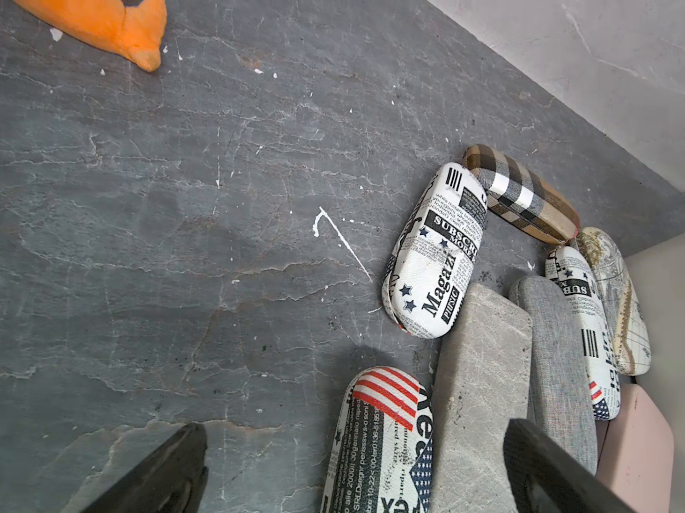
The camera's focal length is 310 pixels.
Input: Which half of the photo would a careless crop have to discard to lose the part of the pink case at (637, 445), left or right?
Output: right
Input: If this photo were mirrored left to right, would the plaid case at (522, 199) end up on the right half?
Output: no
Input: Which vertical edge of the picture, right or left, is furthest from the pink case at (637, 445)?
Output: left
